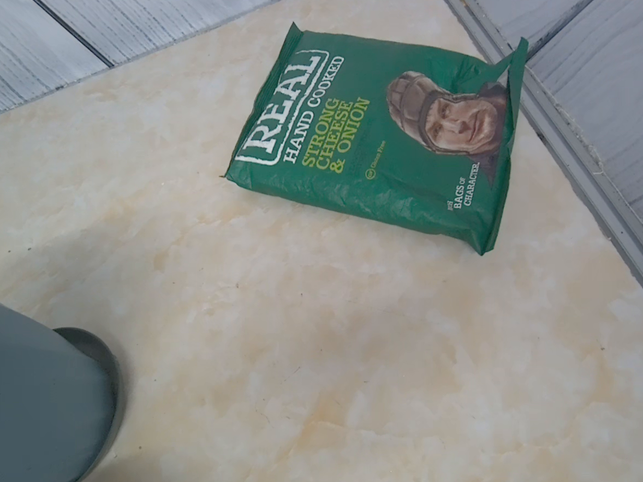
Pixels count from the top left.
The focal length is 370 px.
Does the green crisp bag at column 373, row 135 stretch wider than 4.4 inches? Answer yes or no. yes
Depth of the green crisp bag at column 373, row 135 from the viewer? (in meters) 0.316
